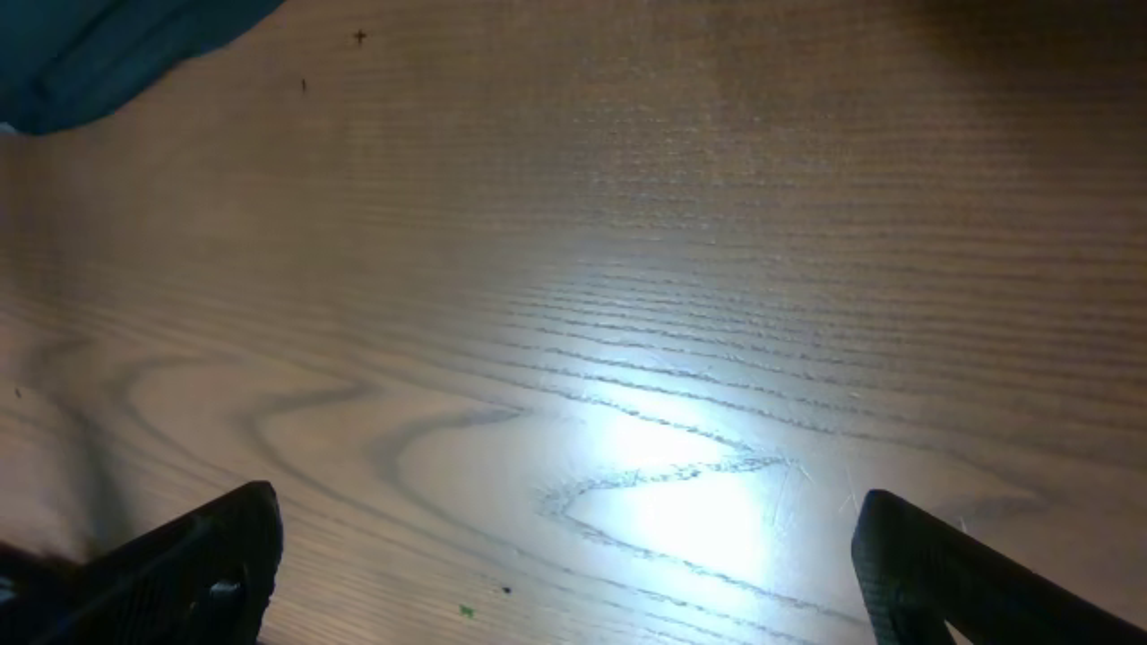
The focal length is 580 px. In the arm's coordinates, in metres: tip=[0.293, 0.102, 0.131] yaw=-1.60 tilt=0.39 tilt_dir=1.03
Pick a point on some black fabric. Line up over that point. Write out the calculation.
Black fabric: pixel (90, 51)
Where the gripper would land: (695, 326)
Offset right in the picture ≈ -0.315 m
Offset up in the picture ≈ 0.120 m
Picture right, in the arm's axes = (cos(yaw), sin(yaw)) = (cos(-1.60), sin(-1.60)) = (-0.029, -1.000)
Picture up, in the arm's axes = (-sin(yaw), cos(yaw)) = (1.000, -0.029)
Move = offset right × picture right + offset up × picture up = -0.315 × (-0.029, -1.000) + 0.120 × (1.000, -0.029) = (0.129, 0.312) m
Goal = tip + move = (0.293, 0.102) + (0.129, 0.312) = (0.422, 0.414) m
Length of the move = √(0.129² + 0.312²) = 0.338 m
Lined up before the move (within 0.02 m)? 0.338 ≥ 0.02, so no
